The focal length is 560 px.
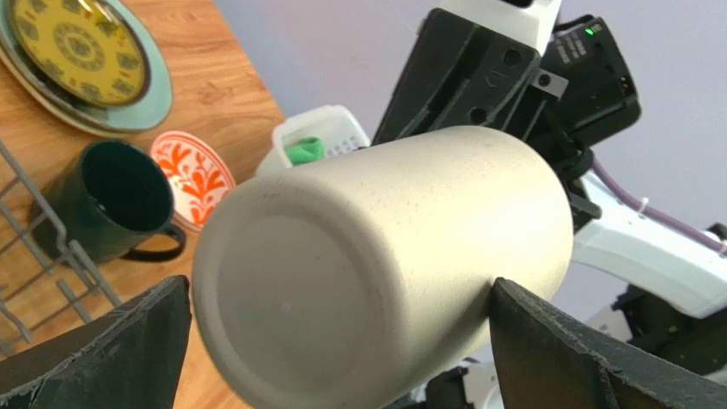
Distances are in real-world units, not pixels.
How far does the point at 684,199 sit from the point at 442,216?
0.82m

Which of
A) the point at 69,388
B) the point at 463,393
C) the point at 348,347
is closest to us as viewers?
the point at 69,388

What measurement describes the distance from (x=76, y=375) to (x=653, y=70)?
0.86 metres

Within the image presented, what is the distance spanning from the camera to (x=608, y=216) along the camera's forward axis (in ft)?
1.36

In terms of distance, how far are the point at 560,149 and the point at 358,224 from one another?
0.28 m

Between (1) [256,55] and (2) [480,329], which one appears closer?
(2) [480,329]

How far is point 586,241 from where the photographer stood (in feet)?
1.38

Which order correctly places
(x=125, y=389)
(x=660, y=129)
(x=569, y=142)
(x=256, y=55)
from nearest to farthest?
(x=125, y=389) < (x=569, y=142) < (x=660, y=129) < (x=256, y=55)

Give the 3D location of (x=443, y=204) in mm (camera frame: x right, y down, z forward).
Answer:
(20, 0, 139)

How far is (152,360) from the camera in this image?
114 millimetres

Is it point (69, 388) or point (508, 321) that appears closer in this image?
point (69, 388)

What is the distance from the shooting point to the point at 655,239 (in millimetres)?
437

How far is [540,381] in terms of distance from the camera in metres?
0.11

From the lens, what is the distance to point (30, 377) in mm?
76

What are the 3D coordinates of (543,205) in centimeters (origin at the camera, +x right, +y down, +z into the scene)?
(5.5, 0.1, 17.4)

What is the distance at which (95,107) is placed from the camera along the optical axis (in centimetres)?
53.6

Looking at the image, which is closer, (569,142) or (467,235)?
(467,235)

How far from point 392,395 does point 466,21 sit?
0.662 feet

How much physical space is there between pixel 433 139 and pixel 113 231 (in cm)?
32.6

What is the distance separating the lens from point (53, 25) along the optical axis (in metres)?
0.54

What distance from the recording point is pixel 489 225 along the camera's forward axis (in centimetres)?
14.8

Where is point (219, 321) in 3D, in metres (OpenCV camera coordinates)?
(-0.036, 0.029, 0.136)

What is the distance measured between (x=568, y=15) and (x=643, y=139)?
0.21m
